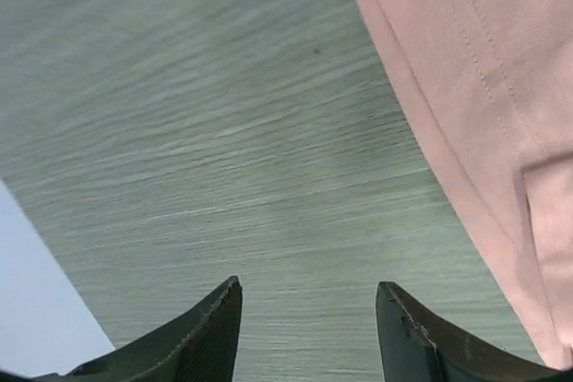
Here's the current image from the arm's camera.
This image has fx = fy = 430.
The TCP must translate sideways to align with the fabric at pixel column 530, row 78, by 71 millimetres right.
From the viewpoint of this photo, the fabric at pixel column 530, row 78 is 137 millimetres away.
